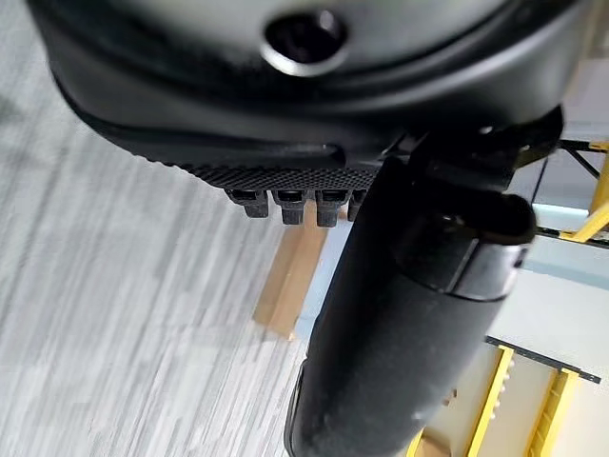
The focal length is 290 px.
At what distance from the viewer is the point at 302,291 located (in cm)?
97.6

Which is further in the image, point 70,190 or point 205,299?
point 205,299

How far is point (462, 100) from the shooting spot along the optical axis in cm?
5.0

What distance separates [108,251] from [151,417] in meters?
0.553

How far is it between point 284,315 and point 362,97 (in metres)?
1.002

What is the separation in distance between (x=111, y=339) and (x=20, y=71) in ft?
1.807

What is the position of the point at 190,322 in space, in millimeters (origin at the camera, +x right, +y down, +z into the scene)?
(-382, 246, 870)

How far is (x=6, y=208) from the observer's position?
462mm

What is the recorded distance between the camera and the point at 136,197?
0.630 meters

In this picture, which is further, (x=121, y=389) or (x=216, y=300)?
(x=216, y=300)

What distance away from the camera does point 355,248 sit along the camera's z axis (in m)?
0.066

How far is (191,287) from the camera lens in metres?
0.831

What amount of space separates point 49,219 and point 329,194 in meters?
0.611

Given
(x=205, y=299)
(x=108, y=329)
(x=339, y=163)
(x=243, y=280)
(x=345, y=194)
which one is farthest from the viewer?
(x=243, y=280)

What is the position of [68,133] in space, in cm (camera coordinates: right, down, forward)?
(-43.6, -18.7, 50.3)

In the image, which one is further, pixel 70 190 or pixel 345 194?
pixel 70 190

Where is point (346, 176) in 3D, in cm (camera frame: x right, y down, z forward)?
(0.9, -2.0, 9.2)

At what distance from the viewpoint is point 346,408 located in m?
0.074

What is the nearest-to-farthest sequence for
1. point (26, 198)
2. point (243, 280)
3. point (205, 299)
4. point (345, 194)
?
point (345, 194) < point (26, 198) < point (205, 299) < point (243, 280)

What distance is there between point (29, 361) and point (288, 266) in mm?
668

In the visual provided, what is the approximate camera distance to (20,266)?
498 mm

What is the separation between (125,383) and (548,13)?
969 millimetres

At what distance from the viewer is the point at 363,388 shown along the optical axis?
71mm
